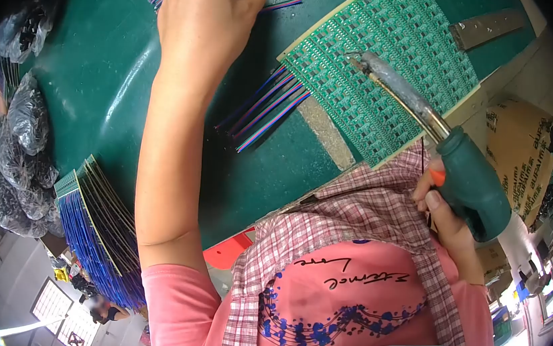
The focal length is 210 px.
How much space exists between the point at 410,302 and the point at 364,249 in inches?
3.06

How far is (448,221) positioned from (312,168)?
16.5 centimetres

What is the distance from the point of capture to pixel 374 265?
17.2 cm

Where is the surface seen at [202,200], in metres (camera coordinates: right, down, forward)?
(-0.111, 0.041, 0.292)

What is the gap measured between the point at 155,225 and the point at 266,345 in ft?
0.534

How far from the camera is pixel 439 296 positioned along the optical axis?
11.8 cm

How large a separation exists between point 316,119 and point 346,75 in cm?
5.7

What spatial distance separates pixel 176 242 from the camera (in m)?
0.212

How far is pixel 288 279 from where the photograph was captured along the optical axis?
0.189 meters

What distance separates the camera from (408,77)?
16.6 cm

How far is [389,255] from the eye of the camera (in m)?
0.174

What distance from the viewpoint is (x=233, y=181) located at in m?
0.268

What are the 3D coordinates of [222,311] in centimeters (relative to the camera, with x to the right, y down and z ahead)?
(-5.5, 14.2, 17.0)

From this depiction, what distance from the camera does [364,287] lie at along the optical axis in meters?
0.157

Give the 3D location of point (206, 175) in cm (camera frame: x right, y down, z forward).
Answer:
(-9.4, 0.3, 26.8)

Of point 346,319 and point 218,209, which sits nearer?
point 346,319

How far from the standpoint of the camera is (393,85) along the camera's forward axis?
0.118 m

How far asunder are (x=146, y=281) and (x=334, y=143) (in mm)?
267

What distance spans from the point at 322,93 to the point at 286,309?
0.700 feet
